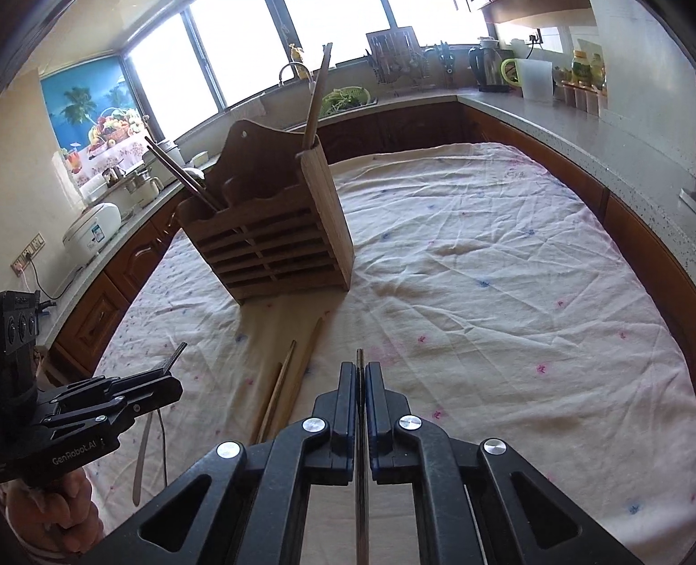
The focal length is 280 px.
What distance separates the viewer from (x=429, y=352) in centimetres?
19.6

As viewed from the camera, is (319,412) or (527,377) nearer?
(319,412)

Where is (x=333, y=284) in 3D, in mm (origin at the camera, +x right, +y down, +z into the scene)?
(-14, 2, 273)

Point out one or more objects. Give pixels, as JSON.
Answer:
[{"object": "thin metal utensil", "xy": [360, 439]}]

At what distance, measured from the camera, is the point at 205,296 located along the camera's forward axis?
353 mm

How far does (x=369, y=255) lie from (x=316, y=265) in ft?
0.237

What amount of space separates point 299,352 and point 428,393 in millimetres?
117

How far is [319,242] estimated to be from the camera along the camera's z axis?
0.243 m

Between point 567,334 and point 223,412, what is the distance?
0.960 ft

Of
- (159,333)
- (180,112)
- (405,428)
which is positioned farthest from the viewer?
(180,112)

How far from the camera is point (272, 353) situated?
242mm

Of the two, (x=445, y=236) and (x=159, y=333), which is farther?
(x=159, y=333)

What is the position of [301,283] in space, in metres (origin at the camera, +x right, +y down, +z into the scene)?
(-0.047, 0.001, 0.278)

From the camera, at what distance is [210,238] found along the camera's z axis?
0.821 feet

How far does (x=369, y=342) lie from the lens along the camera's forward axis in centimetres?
22.1

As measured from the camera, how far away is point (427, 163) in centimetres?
44.2

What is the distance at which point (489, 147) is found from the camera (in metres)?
0.424

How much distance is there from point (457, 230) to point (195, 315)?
0.344m
